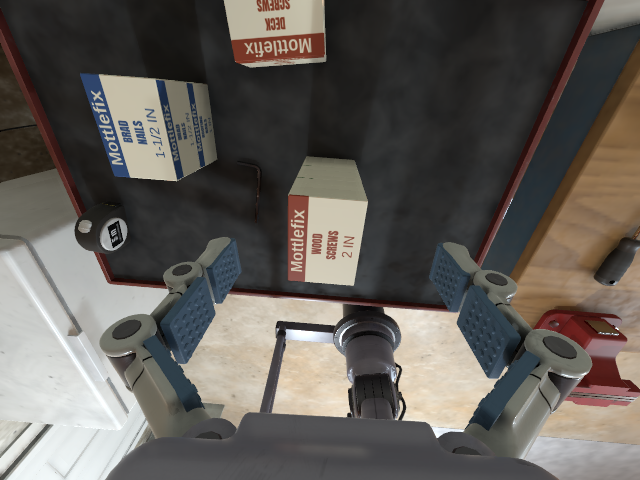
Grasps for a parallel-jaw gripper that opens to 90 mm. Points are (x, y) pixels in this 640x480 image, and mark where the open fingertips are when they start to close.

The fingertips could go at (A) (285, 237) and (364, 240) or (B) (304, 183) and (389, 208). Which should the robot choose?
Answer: A

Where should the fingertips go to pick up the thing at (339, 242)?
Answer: [[283, 227], [367, 233]]

